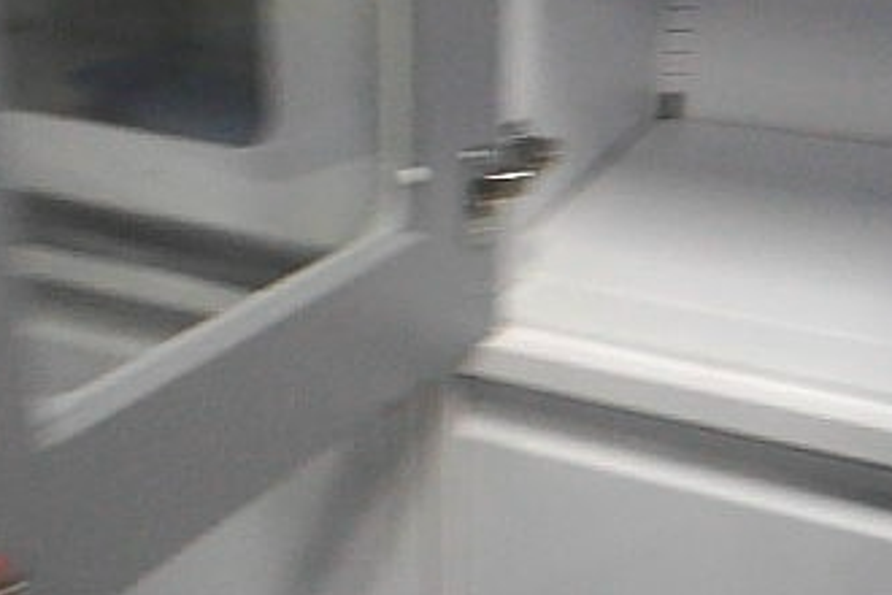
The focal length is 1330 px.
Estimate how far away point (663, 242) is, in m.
0.958
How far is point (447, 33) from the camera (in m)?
0.805
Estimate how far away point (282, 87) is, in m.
1.289
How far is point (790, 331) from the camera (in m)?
0.831
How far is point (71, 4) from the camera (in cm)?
49.1
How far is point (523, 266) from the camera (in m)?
0.796
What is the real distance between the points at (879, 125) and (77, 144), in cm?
81.3
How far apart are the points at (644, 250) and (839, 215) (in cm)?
15.9
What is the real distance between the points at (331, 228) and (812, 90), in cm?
47.9
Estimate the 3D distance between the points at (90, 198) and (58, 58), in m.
0.056
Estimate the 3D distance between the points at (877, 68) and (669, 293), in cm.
38.0
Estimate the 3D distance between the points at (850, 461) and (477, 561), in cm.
30.0
